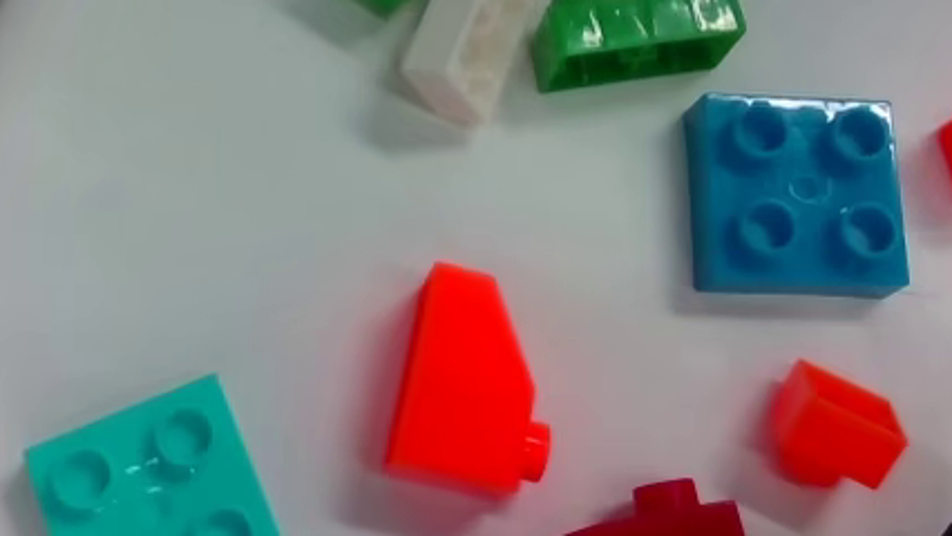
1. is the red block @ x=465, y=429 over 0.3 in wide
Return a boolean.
True
